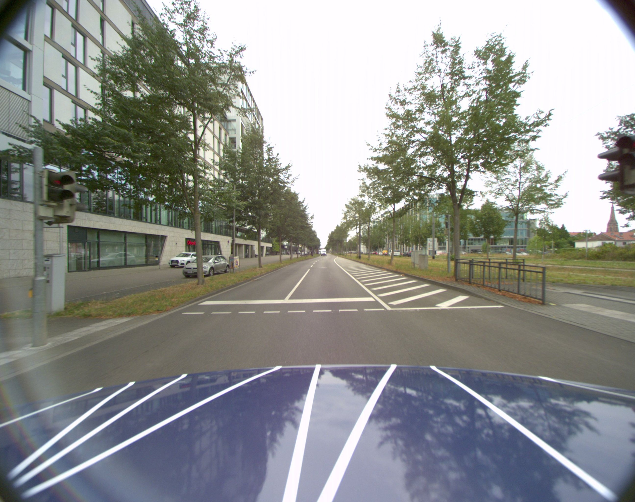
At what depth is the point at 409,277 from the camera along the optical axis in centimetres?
1232

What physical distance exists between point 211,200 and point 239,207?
7.37ft

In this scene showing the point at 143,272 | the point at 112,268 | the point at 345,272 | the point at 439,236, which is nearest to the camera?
the point at 345,272

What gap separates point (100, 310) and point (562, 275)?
2016 centimetres

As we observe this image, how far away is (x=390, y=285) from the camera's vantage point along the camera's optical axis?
1014 centimetres

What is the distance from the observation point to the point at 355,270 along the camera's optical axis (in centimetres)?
1734

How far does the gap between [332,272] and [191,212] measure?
9.87m

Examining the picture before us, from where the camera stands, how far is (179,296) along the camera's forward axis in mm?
8390

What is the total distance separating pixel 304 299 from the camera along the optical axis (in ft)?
26.3

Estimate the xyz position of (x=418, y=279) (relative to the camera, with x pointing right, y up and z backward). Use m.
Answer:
(5.00, -1.31, -11.15)

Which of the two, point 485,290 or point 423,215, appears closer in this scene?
point 485,290

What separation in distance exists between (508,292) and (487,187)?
59.4 ft

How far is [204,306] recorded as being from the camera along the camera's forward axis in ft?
24.1

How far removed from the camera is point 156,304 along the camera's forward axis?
725 cm

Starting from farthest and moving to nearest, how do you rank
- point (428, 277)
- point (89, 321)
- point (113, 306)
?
point (428, 277) > point (113, 306) > point (89, 321)

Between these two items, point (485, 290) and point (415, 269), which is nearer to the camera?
point (485, 290)

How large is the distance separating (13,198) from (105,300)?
1476 centimetres

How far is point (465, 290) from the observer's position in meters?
7.67

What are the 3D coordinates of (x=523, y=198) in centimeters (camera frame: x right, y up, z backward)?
(1595, 425, -1738)

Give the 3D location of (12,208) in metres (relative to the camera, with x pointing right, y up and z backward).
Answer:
(-18.48, 2.69, -13.46)

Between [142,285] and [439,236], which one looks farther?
[439,236]

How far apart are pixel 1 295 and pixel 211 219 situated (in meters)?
8.73

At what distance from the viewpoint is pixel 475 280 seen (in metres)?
9.26
